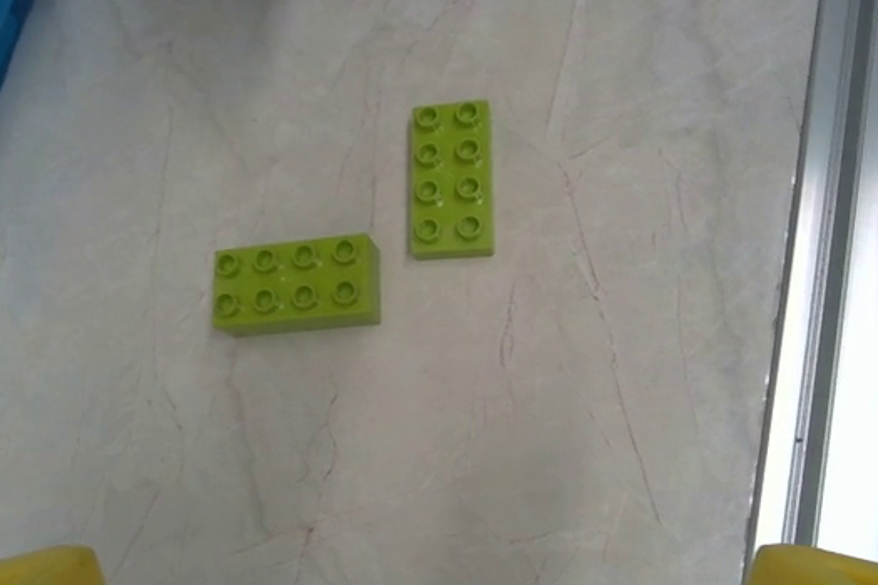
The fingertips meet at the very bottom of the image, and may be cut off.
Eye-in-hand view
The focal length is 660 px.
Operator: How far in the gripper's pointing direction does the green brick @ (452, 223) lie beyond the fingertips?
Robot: 17.8 centimeters
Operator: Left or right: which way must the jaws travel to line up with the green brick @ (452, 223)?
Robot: right
